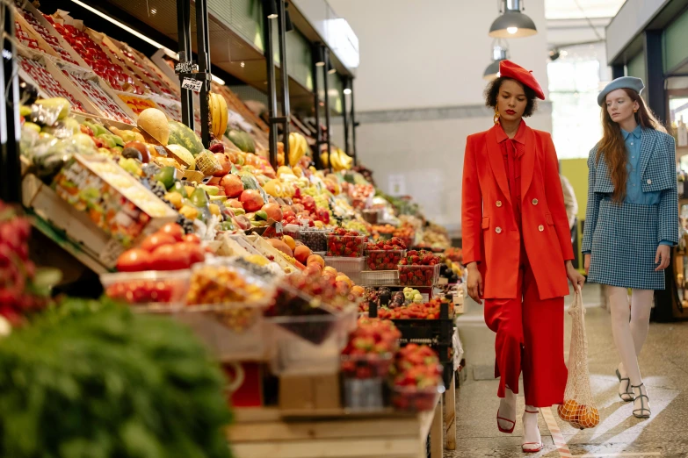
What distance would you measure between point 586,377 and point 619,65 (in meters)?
6.76

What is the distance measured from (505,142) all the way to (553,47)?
525 inches

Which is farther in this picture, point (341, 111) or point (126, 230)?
point (341, 111)

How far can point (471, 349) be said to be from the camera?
655cm

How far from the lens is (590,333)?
6.95m

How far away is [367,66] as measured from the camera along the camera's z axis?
12.6 meters

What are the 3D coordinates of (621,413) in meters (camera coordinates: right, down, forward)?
(1.54, 1.02, 4.18)

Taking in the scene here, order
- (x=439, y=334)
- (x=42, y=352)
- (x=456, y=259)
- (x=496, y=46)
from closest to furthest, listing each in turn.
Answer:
(x=42, y=352) < (x=439, y=334) < (x=456, y=259) < (x=496, y=46)

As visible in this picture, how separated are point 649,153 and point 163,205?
9.89 ft

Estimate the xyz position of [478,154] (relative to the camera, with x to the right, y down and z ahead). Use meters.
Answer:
(0.65, -0.36, 3.63)

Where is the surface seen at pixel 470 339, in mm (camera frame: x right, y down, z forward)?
(1193, 1039, 7105)

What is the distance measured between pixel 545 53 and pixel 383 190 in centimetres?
349

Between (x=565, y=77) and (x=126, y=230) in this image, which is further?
(x=565, y=77)

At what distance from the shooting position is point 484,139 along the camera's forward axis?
363cm

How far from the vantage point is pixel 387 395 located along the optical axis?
77.0 inches

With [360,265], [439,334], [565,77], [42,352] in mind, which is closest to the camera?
[42,352]

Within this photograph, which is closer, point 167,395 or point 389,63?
point 167,395

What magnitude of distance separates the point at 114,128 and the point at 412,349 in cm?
242

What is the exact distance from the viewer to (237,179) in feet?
15.1

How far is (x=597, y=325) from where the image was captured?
7.40 meters

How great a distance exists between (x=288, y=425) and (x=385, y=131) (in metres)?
10.9

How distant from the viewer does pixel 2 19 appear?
2.33 meters

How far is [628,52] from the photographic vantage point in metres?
8.77
